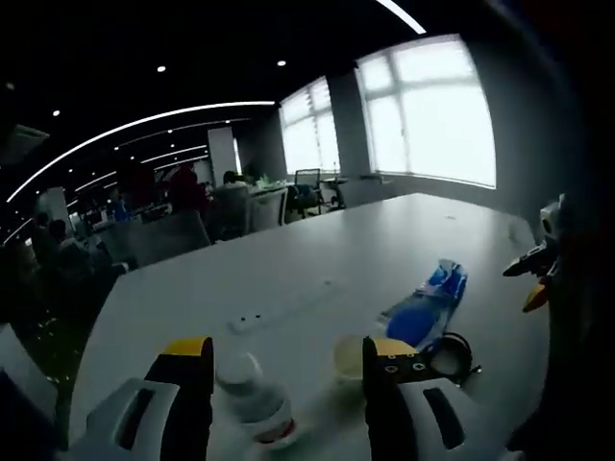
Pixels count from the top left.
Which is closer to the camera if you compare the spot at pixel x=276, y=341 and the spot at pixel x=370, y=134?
The spot at pixel x=276, y=341
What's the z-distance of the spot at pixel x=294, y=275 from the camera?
Around 57.7 centimeters
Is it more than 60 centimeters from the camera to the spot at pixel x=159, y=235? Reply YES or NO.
YES
